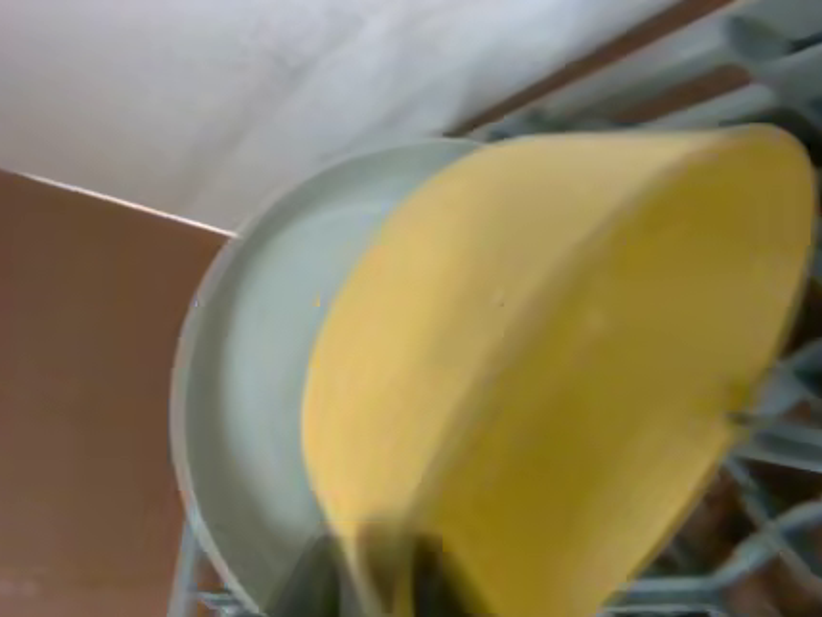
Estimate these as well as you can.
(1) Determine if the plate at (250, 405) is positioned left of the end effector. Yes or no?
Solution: yes
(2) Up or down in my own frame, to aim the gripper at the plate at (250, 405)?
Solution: down
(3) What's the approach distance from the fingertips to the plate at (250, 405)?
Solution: around 109 millimetres
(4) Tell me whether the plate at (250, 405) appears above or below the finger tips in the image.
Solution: above
